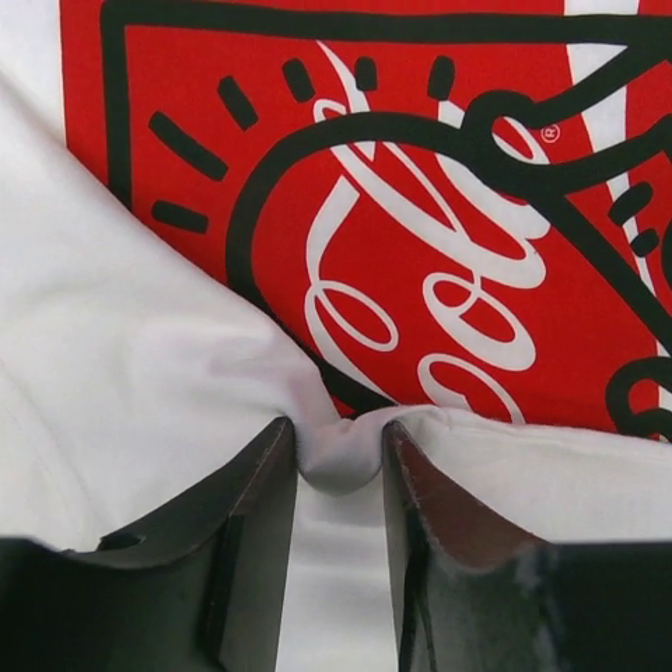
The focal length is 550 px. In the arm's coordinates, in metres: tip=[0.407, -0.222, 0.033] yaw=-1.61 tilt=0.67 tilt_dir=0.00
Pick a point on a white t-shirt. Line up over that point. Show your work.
White t-shirt: at (80, 364)
Going straight down, the gripper lands at: (343, 410)
Gap right in the image ≈ -0.082 m
Gap up in the image ≈ 0.013 m
Image right, in the arm's axes = (cos(yaw), sin(yaw)) = (cos(-1.61), sin(-1.61)) = (-0.039, -0.999)
Image up, in the arm's axes = (-sin(yaw), cos(yaw)) = (0.999, -0.039)
Move = gap right * image right + gap up * image up = -0.082 * (-0.039, -0.999) + 0.013 * (0.999, -0.039) = (0.016, 0.081) m
Target = tip + move = (0.407, -0.222) + (0.016, 0.081) = (0.423, -0.141) m
Length of the move = sqrt(0.016^2 + 0.081^2) = 0.083 m
Already lined up (within 0.02 m)? 0.083 >= 0.02, so no
